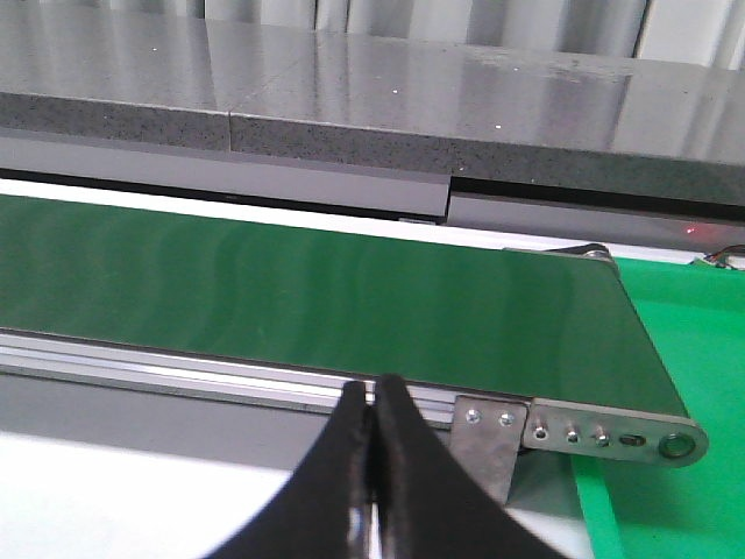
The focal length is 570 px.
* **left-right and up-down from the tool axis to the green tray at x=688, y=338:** 242 mm to the right; 138 mm down
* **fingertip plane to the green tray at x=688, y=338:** 304 mm
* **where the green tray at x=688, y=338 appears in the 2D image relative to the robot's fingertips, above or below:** above
